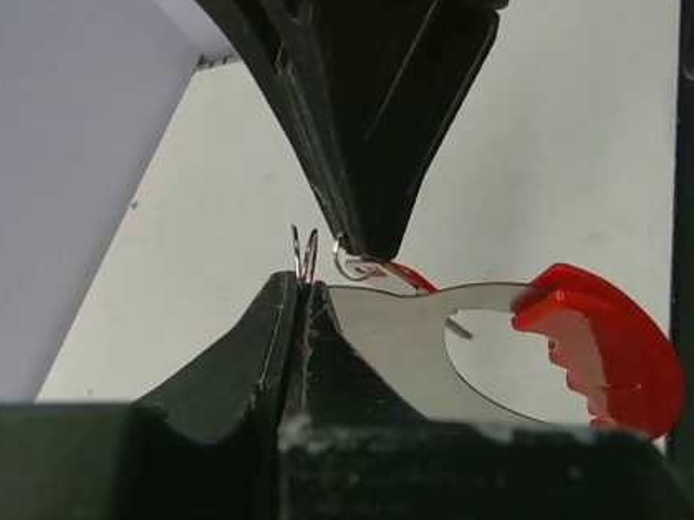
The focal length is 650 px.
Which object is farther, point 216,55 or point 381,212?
point 216,55

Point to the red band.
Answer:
[595, 350]

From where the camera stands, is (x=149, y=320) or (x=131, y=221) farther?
(x=131, y=221)

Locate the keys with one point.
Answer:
(401,274)

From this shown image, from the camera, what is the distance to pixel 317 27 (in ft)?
0.519

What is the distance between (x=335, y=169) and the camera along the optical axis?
182 millimetres

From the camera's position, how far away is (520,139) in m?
0.637

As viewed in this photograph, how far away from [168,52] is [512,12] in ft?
1.780

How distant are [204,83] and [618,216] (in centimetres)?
67.2

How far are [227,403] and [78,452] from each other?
4.7 cm

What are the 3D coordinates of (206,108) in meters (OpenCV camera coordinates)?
(-0.210, -0.225, 0.949)

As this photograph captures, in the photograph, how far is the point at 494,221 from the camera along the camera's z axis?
1.989ft

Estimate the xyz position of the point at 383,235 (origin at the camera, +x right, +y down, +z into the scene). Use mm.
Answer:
(11, -7, 195)

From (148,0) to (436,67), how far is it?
90.9 cm

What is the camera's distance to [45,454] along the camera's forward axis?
1.27 inches

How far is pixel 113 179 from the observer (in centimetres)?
90.6

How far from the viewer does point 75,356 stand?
2.636ft

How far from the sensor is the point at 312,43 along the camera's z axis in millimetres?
161

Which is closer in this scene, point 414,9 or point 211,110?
point 414,9
